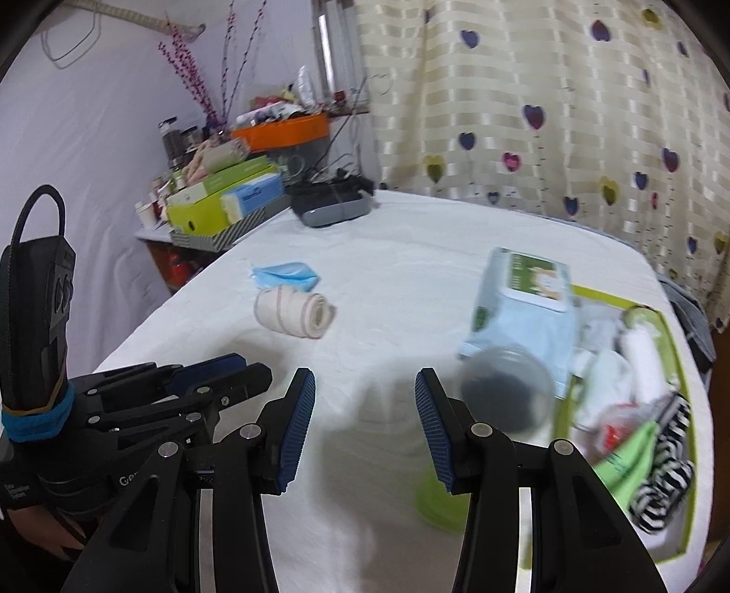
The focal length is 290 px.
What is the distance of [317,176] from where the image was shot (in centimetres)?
49.1

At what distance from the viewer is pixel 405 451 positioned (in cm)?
18.5

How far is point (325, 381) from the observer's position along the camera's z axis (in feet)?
0.802

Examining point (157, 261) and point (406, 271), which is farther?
point (157, 261)

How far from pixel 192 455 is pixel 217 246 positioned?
52.2 cm

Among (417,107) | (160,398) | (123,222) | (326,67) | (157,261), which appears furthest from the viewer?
(157,261)

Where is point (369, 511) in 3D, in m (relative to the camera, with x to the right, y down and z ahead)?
(0.003, 0.143, 0.151)

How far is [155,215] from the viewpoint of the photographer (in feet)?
2.701

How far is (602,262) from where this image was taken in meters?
0.335

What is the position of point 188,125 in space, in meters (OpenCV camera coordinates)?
(-0.726, -0.718, 0.858)

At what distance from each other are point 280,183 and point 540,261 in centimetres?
57.1

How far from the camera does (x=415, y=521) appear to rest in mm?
141

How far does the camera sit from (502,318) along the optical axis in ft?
0.644

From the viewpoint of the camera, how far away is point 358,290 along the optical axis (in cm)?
34.4

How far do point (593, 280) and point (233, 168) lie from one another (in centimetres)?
73.0

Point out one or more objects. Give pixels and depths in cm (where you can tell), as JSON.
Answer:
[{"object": "masks", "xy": [284, 275], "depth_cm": 33.9}, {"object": "pale blue wipes pack", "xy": [526, 308], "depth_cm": 19.4}, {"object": "bandage", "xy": [295, 314], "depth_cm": 26.5}, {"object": "clear round lid", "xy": [504, 394]}, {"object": "green-rimmed tray", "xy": [691, 426]}]

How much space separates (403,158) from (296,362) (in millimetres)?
560

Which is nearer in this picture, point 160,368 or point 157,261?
point 160,368
